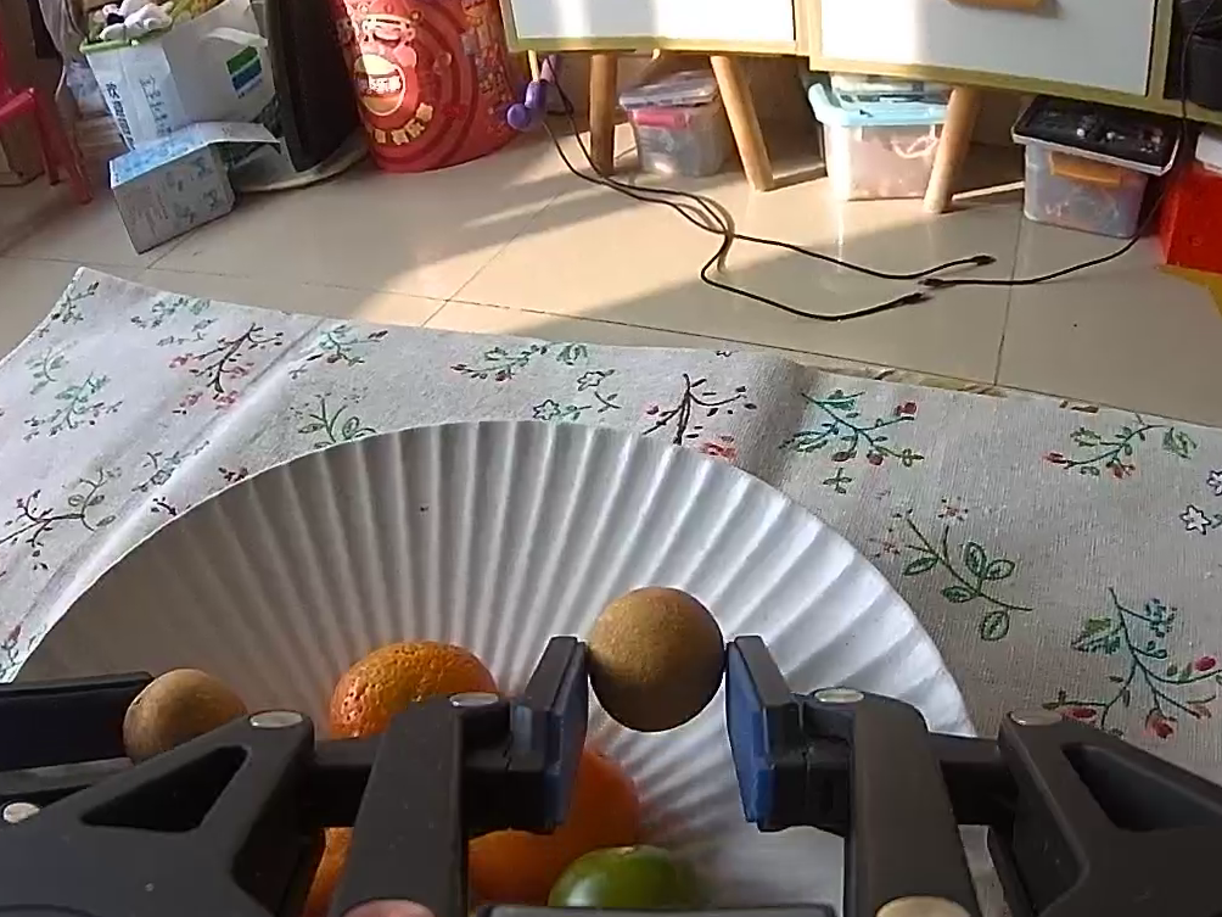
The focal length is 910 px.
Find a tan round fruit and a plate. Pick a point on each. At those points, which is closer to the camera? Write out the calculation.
Tan round fruit: at (650, 644), depth ≈ 14.1 cm
Plate: at (494, 541), depth ≈ 20.5 cm
Depths: 14.1 < 20.5
Answer: tan round fruit
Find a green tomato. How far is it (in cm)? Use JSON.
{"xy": [631, 876], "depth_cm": 13.3}
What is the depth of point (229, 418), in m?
0.30
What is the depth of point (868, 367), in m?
0.82
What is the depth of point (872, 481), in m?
0.24
